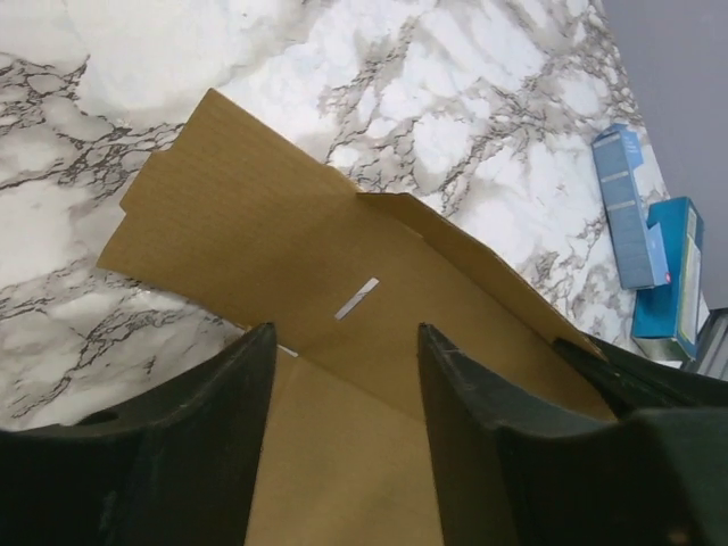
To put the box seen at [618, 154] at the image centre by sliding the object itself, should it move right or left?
left
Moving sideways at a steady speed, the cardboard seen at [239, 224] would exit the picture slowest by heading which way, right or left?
right
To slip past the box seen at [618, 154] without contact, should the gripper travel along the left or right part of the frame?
left
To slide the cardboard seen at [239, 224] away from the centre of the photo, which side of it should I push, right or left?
right
